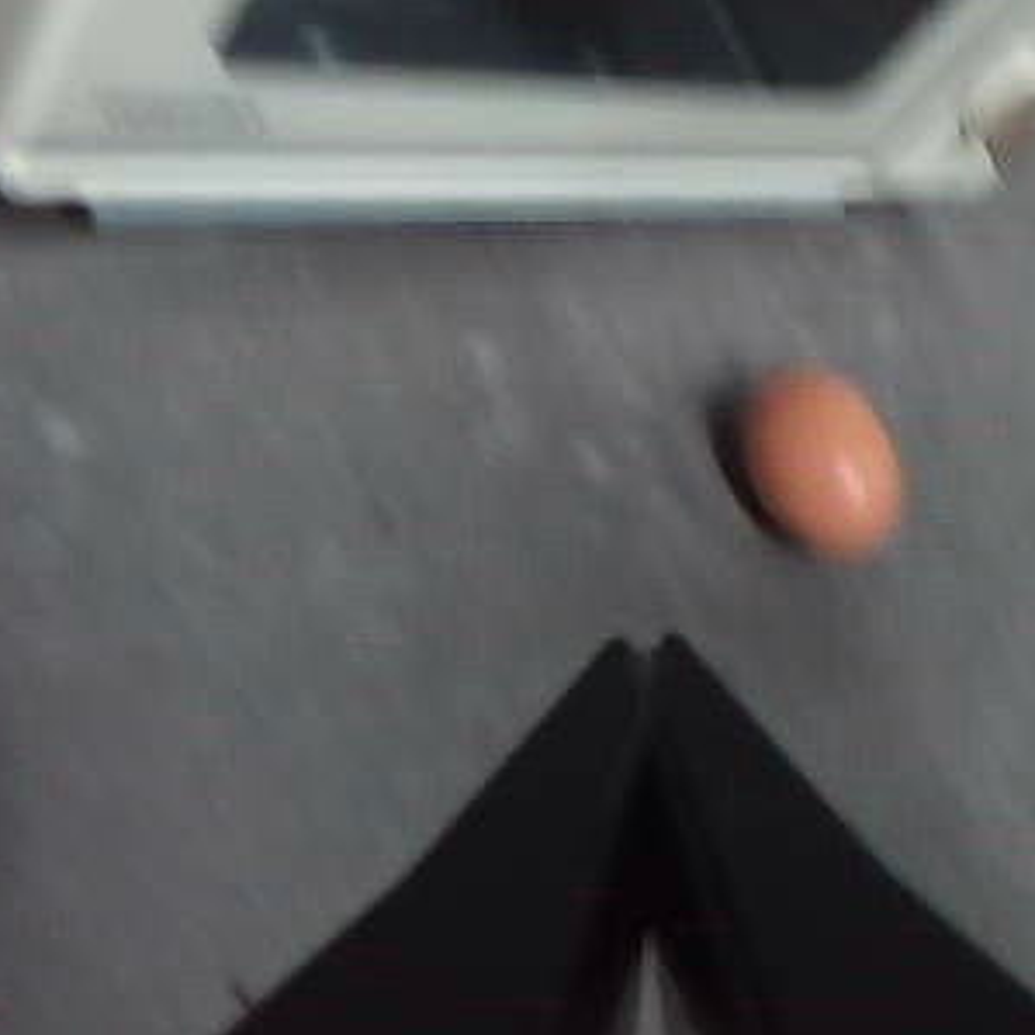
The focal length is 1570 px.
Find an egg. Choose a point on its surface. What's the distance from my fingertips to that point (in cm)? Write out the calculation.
Where the fingertips would meet: pixel (662, 680), depth ≈ 12.3 cm
Egg: pixel (818, 458), depth ≈ 46.6 cm
Ahead = object depth − fingertip depth = 46.6 − 12.3 = 34.3 cm
Right of the fingertips ≈ 4.9 cm
Down from the fingertips ≈ 1.7 cm
Total distance = √(ahead² + right² + down²) = √(34.3² + 4.9² + 1.7²) = 34.7 cm
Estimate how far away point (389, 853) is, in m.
0.355
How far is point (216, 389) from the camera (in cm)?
40.6
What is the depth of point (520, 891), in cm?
8.4
